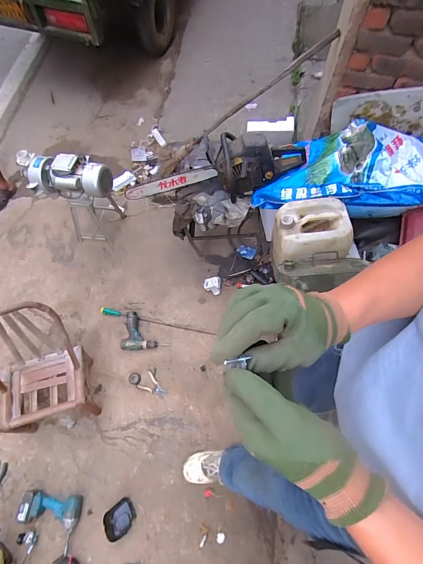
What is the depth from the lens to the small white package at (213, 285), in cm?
165.3
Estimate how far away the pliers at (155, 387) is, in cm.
150.0
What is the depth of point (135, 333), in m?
1.597
